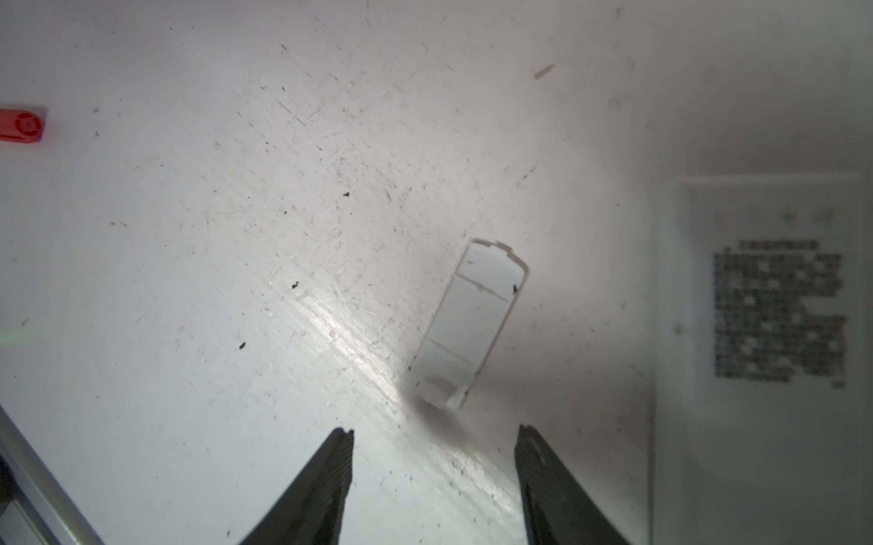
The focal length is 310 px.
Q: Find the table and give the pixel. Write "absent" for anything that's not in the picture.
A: <189, 236>
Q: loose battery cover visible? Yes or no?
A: yes
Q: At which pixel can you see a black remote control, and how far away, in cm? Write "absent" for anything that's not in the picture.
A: absent
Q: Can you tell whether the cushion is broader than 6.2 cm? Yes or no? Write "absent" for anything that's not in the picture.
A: absent
